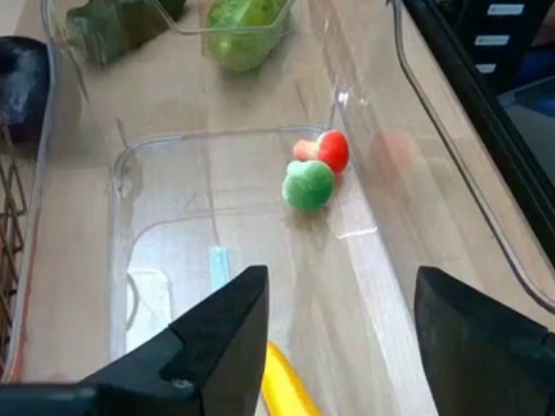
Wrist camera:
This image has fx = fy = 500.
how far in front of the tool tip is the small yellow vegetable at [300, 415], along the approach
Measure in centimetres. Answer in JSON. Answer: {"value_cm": 6.8}
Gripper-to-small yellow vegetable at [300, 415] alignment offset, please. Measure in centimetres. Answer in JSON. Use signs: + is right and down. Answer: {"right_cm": -0.9, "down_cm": 9.7}
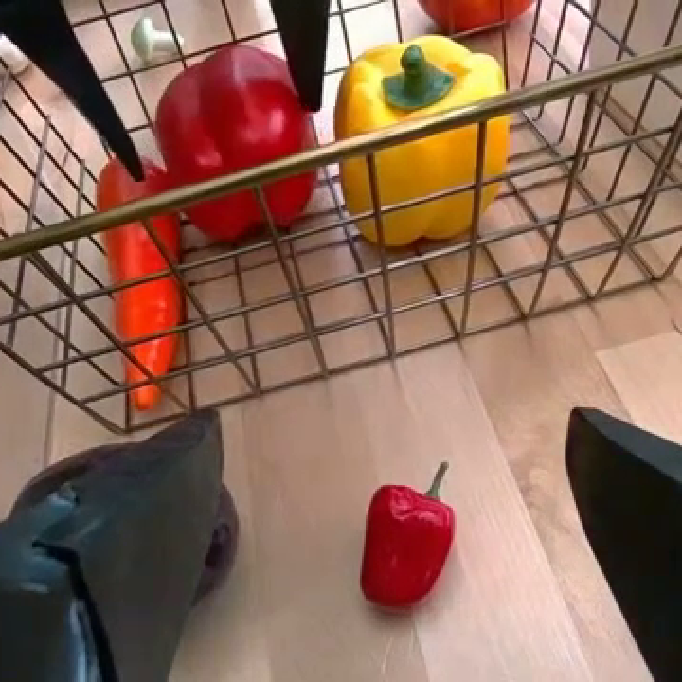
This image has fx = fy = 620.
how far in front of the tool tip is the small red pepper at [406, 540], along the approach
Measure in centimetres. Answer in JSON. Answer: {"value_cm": 5.5}
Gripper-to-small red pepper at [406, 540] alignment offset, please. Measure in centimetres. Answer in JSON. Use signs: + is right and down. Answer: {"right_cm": 1.0, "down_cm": 6.4}
